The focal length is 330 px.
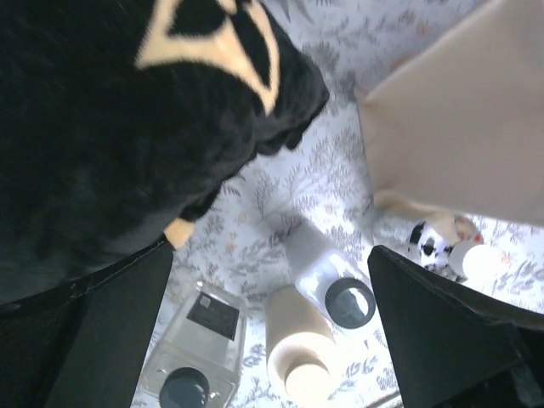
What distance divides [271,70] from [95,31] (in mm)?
120

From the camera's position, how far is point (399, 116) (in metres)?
0.34

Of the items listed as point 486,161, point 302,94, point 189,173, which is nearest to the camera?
point 486,161

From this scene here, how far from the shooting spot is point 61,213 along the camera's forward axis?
206mm

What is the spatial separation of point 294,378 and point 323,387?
0.082 feet

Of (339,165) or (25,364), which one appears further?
(339,165)

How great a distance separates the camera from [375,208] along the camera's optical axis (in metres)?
0.41

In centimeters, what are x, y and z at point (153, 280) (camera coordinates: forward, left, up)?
(13.0, 4.8, -2.8)

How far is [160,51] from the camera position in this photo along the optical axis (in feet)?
0.65

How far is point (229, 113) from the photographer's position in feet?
0.80

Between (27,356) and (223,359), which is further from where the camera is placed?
(223,359)

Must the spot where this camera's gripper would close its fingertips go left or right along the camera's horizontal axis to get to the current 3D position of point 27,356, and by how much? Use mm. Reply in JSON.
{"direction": "left", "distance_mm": 46}

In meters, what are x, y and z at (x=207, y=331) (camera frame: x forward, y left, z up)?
(0.303, 0.061, -0.113)

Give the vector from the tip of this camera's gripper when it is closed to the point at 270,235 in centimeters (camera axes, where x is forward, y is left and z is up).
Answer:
(26.2, 0.1, -1.4)

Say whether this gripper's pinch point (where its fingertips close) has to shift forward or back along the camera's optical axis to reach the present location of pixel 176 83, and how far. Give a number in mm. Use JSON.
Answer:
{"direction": "forward", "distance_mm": 59}

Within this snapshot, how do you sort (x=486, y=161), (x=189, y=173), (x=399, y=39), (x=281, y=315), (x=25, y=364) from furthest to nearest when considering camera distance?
(x=399, y=39) > (x=281, y=315) > (x=189, y=173) > (x=486, y=161) > (x=25, y=364)

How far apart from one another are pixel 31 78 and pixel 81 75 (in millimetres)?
23

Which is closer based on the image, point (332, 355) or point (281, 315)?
point (332, 355)

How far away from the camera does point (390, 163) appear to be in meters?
0.37

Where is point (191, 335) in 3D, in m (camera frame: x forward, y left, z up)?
(0.285, 0.072, -0.110)

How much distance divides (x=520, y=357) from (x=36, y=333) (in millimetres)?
93

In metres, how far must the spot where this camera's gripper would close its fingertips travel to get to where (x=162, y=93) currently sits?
0.13

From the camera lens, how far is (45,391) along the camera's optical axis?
72mm

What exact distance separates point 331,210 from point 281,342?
17.9 centimetres

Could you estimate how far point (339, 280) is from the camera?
24.5cm

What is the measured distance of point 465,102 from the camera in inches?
9.26

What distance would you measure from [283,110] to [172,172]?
10.7 cm
